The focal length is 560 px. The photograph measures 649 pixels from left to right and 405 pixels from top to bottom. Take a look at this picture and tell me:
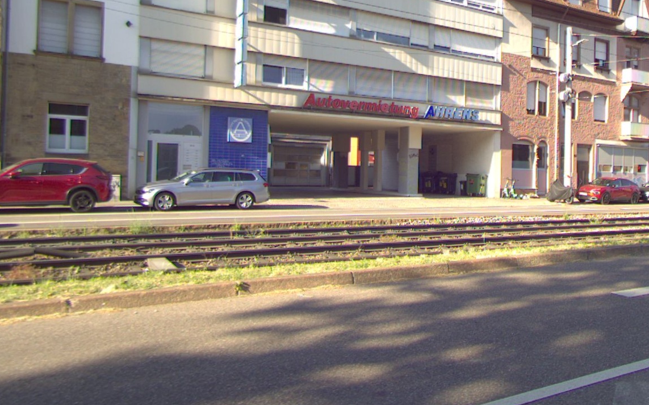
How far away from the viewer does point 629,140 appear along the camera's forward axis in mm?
37162

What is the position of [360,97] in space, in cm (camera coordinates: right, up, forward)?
(185, 511, 2812)

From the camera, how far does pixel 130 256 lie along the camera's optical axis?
9.53 m

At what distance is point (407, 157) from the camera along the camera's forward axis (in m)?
31.6

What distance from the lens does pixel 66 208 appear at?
19414 mm

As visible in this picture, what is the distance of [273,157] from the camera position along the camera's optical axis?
45.9m

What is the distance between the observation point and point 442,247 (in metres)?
9.98

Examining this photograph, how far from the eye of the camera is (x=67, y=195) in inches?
764

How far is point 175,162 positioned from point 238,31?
6033 mm

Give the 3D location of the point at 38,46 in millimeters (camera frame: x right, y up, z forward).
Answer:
(-10576, 5681, 22584)

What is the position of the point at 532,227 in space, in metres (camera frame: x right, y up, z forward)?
(5.83, -0.70, 15.10)

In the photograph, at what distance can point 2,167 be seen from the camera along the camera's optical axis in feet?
61.1

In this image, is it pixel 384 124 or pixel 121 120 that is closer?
pixel 121 120

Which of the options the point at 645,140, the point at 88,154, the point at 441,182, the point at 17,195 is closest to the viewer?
the point at 17,195

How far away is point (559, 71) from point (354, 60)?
11.6m

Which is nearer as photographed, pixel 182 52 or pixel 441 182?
pixel 182 52

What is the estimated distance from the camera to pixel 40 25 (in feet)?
75.0

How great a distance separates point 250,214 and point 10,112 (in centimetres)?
1142

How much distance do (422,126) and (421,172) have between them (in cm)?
439

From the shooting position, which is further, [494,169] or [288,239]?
[494,169]

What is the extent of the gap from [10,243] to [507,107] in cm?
2741

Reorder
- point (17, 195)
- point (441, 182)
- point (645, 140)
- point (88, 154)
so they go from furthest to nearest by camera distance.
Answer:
point (645, 140) > point (441, 182) > point (88, 154) > point (17, 195)

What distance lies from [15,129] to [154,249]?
49.1 ft
